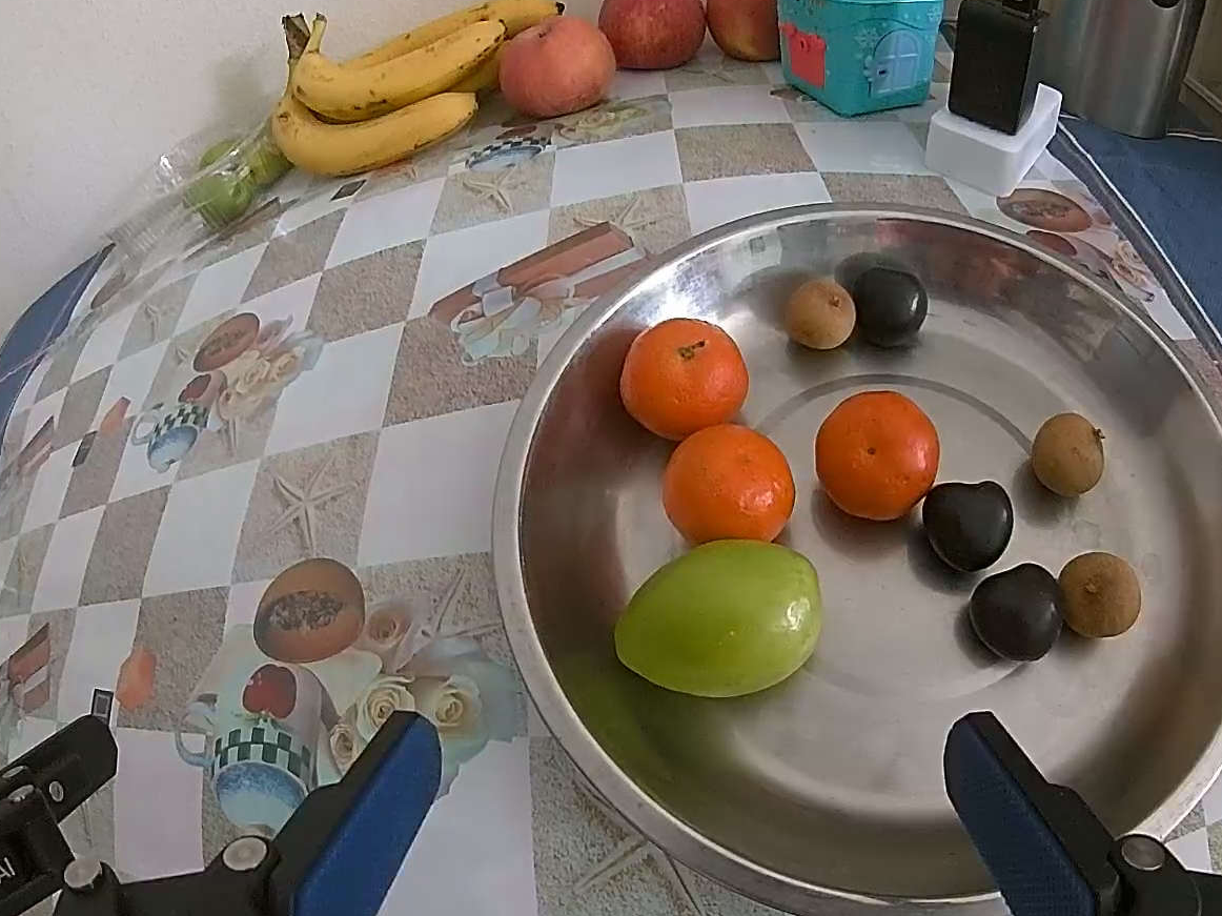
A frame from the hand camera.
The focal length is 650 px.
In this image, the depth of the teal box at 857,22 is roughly two hundred forty-five millimetres.
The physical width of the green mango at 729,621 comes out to fifty millimetres.
